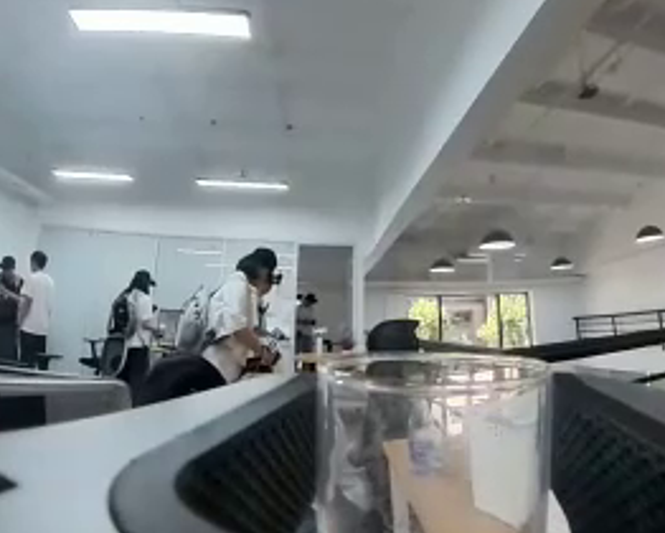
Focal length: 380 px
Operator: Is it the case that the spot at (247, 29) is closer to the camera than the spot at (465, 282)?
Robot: yes
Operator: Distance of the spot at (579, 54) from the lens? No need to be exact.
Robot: The depth of the spot at (579, 54) is 301cm.
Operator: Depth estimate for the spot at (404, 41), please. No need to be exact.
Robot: The distance from the camera to the spot at (404, 41) is 317cm.
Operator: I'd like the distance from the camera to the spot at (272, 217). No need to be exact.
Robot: Seen from the camera, the spot at (272, 217) lies at a depth of 630cm.
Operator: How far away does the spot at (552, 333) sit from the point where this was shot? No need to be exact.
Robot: Relative to the camera, the spot at (552, 333) sits at a depth of 695cm.
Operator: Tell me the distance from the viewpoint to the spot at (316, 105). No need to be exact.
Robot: The camera is separated from the spot at (316, 105) by 465cm.
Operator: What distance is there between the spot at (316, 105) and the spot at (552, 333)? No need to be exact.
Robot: Going straight from the spot at (316, 105) to the spot at (552, 333) covers 621cm.
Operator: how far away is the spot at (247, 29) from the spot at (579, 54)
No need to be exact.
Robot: The vector from the spot at (579, 54) to the spot at (247, 29) has a length of 330cm.
